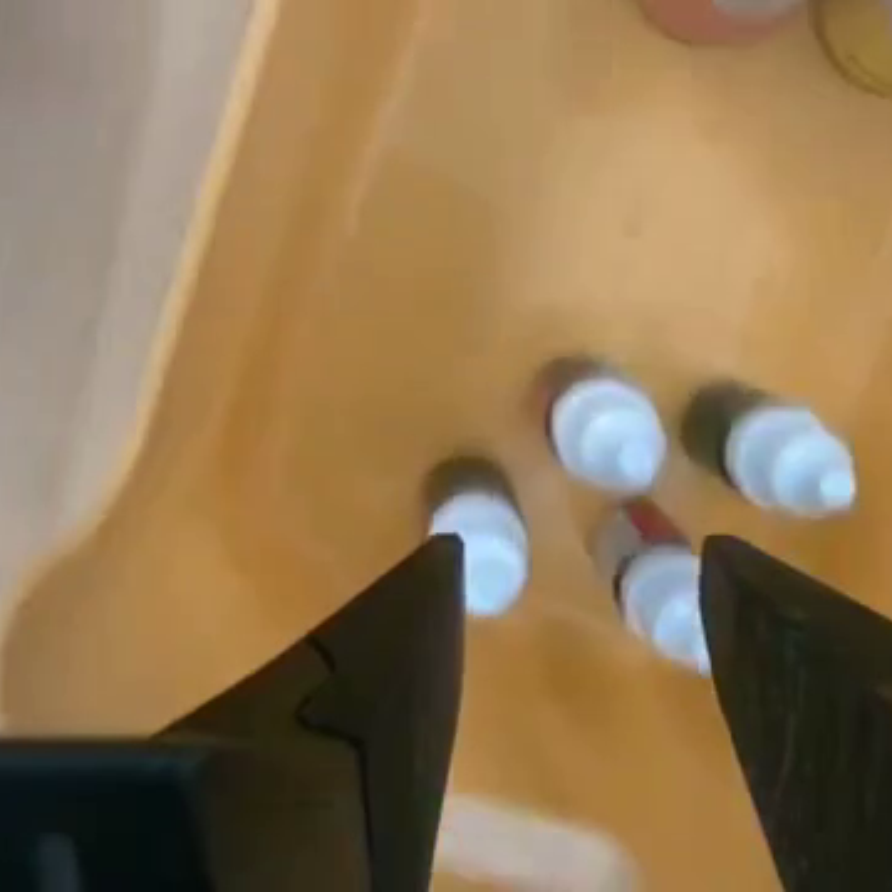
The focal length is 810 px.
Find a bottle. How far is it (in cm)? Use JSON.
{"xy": [759, 442], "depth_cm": 14.7}
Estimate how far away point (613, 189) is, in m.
0.15
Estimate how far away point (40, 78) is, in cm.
14.3
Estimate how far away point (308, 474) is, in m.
0.16
